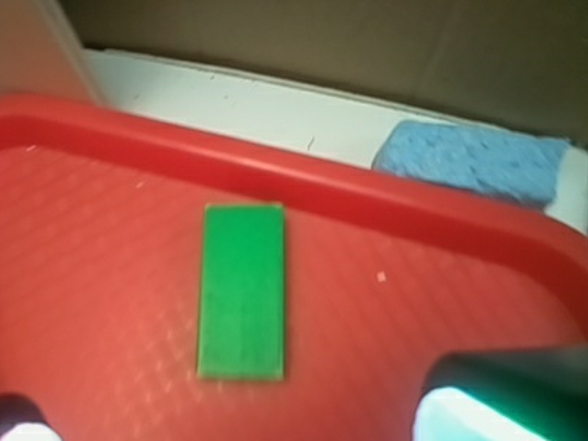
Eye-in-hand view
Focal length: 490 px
The camera depth at the spot at pixel <30, 207> is 18.9 centimetres.
The camera depth at the spot at pixel <257, 52> is 20.8 centimetres.
The camera depth at the spot at pixel <462, 185> is 18.2 centimetres.
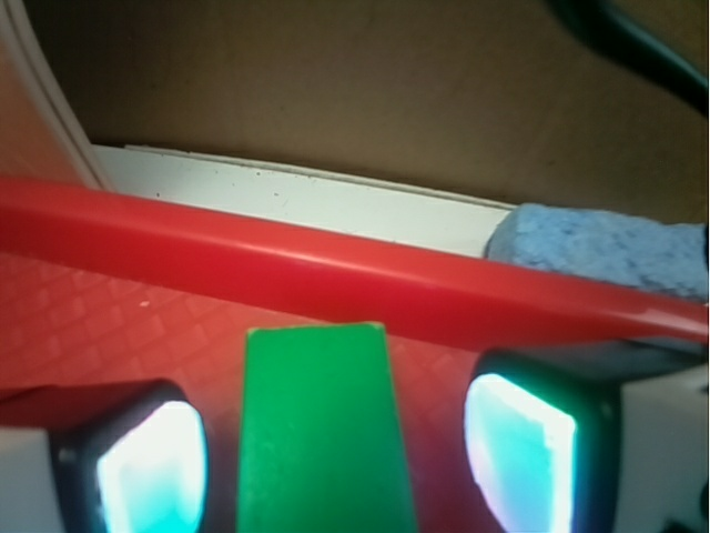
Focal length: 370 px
The camera depth at the spot at pixel <203, 150> is 13.0 centimetres.
The camera depth at the spot at pixel <125, 215> is 8.8 centimetres.
The camera depth at the spot at pixel <440, 471> is 7.6 centimetres.
